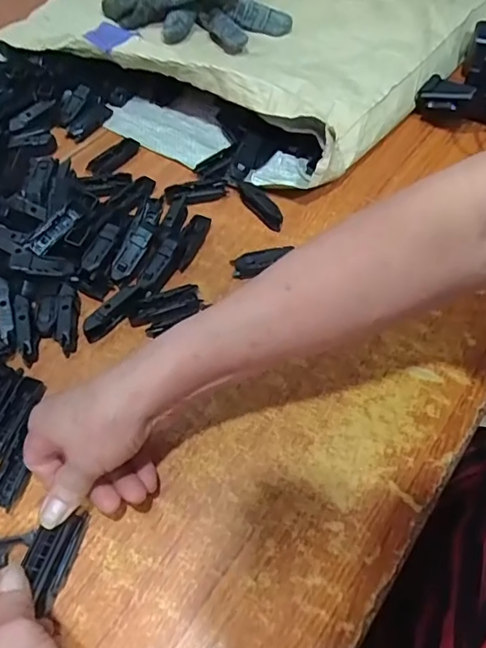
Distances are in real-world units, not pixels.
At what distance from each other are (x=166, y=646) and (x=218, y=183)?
1.360 feet

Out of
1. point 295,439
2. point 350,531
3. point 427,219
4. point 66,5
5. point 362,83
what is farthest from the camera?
point 66,5

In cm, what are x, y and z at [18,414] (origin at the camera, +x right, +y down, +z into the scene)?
(-18.0, 7.2, 40.4)

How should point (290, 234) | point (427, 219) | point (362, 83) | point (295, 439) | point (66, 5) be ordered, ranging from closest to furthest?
point (427, 219), point (295, 439), point (290, 234), point (362, 83), point (66, 5)

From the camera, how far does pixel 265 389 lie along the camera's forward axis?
0.422 metres

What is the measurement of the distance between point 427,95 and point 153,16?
0.343 meters

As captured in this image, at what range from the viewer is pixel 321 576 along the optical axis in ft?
1.142

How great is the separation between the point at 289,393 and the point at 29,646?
0.244 meters

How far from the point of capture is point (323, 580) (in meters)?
0.347

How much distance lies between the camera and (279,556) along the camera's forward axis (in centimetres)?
35.4

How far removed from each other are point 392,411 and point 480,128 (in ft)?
1.222

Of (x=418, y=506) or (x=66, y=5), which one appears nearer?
(x=418, y=506)

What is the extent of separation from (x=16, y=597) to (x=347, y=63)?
23.84 inches

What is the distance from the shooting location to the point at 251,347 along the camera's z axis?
12.14 inches

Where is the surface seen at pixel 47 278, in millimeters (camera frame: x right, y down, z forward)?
(-178, -41, 458)

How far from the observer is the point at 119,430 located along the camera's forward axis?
0.309 meters

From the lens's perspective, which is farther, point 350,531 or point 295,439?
point 295,439

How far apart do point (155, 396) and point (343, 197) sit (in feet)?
1.056

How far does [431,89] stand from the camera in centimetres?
57.6

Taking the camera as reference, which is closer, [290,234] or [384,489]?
[384,489]

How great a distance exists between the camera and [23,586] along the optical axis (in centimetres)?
30.9

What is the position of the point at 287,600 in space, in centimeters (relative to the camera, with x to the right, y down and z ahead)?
(2.8, 17.9, 34.0)

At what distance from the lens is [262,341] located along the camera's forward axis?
1.009 ft
